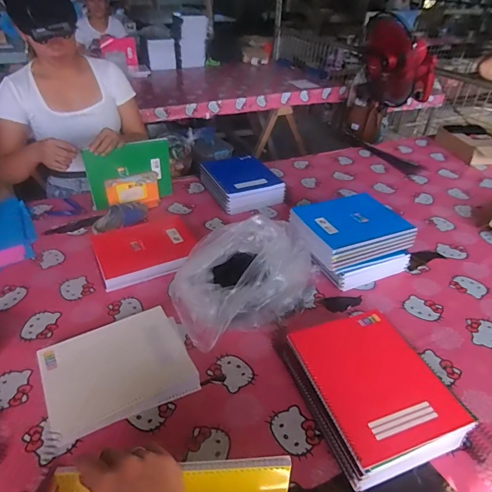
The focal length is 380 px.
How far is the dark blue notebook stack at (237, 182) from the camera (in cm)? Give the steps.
Opposite edges: (203, 184), (285, 184)
Actual size ≈ 28.6 cm
Size in pixels = 285 − 203 = 82 px
Depth = focal length × actual size ÷ size in pixels = 380 × 28.6 ÷ 82 = 132.5 cm
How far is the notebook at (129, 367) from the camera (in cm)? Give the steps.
Opposite edges: (45, 403), (185, 345)
Actual size ≈ 28.9 cm
Size in pixels = √((185 − 45)² + (403 − 345)²) = 152 px
Depth = focal length × actual size ÷ size in pixels = 380 × 28.9 ÷ 152 = 72.2 cm
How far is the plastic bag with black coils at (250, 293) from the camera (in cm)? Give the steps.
Opposite edges: (174, 309), (308, 251)
Actual size ≈ 33.4 cm
Size in pixels = √((308 − 174)² + (309 − 251)²) = 146 px
Depth = focal length × actual size ÷ size in pixels = 380 × 33.4 ÷ 146 = 86.9 cm
